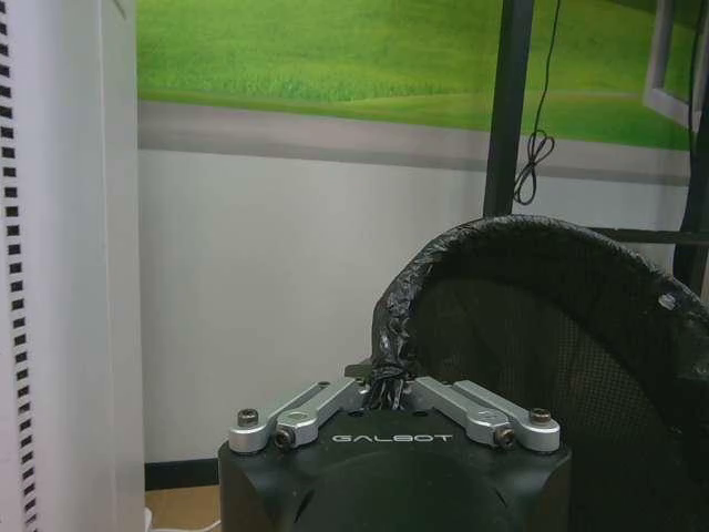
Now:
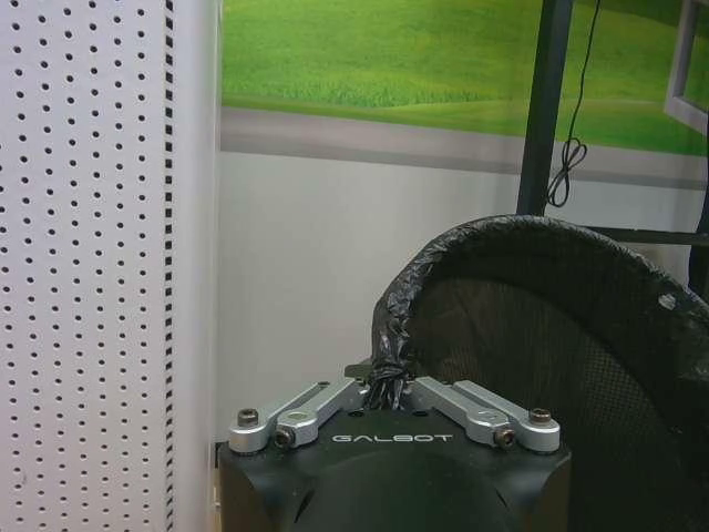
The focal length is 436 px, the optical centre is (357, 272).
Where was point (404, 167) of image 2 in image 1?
[364, 165]
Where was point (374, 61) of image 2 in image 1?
[328, 53]
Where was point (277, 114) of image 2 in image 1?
[224, 110]
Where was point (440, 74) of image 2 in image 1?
[400, 66]
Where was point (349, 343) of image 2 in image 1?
[309, 352]
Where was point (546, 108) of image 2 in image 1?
[510, 99]
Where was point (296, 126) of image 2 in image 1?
[245, 123]
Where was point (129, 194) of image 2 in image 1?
out of view
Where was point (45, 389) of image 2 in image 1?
out of view
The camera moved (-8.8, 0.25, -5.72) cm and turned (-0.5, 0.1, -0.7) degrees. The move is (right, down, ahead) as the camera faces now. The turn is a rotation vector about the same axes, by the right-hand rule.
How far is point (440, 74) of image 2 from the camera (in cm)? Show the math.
In image 1: (400, 66)
Lens distortion: small
Corrected for the turn = (400, 66) rotated by (0.5, -0.1, 0.7) degrees = (402, 62)
Disparity in x = 402 − 440 = -38 px
Pixels from centre = 402 − 357 = 45 px
Depth = (focal length × move right − pixels from centre × move ahead) ÷ disparity = (436 × (-8.8) − 45 × (-5.72)) ÷ (-38) = (-3836.8 − (-257.4)) ÷ (-38) = -3579.4 ÷ (-38) = 94.2 cm
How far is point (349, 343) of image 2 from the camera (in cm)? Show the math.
In image 1: (309, 352)
Lens distortion: small
Corrected for the turn = (309, 352) rotated by (0.5, -0.1, 0.7) degrees = (307, 347)
Disparity in x = 307 − 349 = -42 px
Pixels from centre = 307 − 357 = -50 px
Depth = (focal length × move right − pixels from centre × move ahead) ÷ disparity = (436 × (-8.8) − (-50) × (-5.72)) ÷ (-42) = (-3836.8 − 286) ÷ (-42) = -4122.8 ÷ (-42) = 98.2 cm
